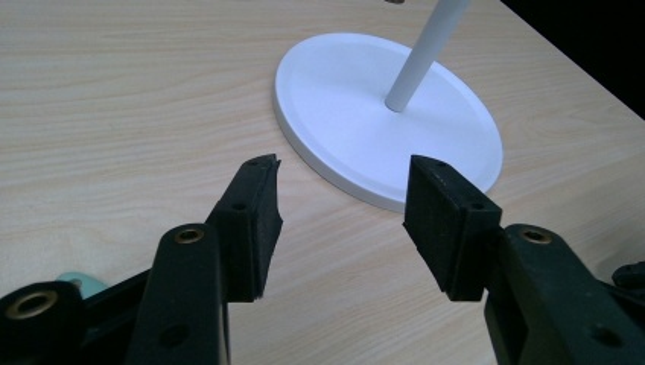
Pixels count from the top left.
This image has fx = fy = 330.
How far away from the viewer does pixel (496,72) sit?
Around 404mm.
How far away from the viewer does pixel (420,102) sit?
Around 303mm.
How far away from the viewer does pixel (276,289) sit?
Around 181mm.
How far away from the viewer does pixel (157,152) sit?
Around 211mm.
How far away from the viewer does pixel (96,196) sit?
Around 184mm.
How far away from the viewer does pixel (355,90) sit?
Around 287mm.
